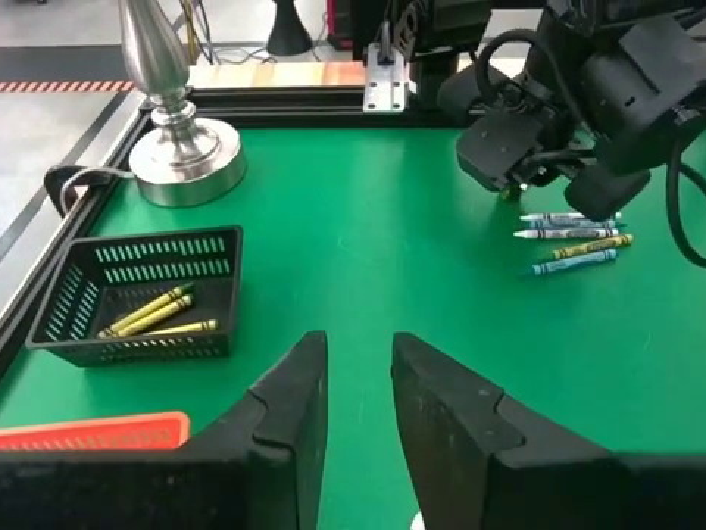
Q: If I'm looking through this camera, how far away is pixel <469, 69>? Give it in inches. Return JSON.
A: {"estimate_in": 17.6}
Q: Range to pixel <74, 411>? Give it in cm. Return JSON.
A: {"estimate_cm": 34.9}
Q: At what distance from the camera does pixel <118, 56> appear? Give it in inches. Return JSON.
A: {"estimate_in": 106.2}
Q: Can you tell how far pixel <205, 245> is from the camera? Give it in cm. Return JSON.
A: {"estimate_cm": 41.2}
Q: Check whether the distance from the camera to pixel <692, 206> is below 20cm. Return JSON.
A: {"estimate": false}
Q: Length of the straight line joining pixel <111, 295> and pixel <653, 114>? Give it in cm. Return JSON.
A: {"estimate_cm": 43.3}
